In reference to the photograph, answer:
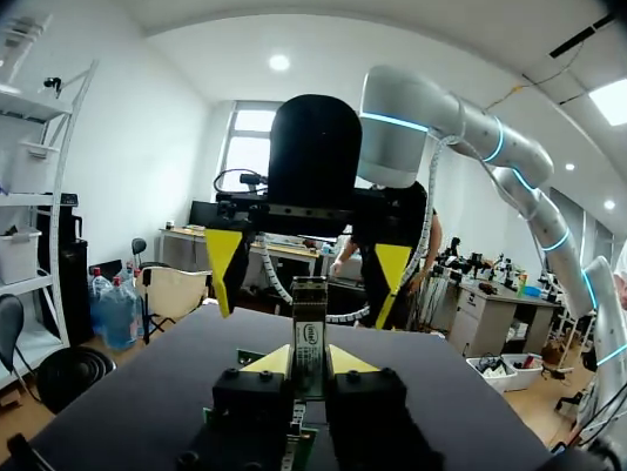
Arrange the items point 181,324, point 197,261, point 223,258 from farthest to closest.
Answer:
point 197,261 → point 181,324 → point 223,258

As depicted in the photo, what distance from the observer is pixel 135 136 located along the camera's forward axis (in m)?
1.80

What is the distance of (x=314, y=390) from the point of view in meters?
0.11

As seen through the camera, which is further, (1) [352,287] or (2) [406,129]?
(1) [352,287]

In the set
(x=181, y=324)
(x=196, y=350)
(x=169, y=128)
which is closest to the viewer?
(x=196, y=350)

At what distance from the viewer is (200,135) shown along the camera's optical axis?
293.6 cm

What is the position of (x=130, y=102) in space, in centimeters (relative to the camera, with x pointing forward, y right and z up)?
(158.4, -167.6, 128.6)

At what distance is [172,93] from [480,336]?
149.56 inches

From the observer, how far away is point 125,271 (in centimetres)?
160.8

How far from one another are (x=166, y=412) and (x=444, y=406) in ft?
1.39

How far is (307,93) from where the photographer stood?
2.66 meters

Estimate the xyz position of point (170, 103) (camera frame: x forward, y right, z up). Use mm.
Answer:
(2153, -1577, 1516)

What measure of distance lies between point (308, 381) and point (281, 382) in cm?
3.6

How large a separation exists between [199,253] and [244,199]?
10.051ft

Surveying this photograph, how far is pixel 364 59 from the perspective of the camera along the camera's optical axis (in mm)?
1809

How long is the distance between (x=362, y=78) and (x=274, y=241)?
206.7 centimetres

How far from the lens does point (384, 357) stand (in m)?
0.47

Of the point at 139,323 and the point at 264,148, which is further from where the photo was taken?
the point at 264,148

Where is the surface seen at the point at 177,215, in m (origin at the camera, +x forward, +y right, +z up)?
(2.805, -1.719, 0.281)

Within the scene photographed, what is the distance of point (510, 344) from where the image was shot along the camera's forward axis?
1565 mm

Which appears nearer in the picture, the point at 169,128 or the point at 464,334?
the point at 464,334

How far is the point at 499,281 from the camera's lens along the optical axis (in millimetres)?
2365

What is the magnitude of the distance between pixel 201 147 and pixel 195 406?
3457 mm
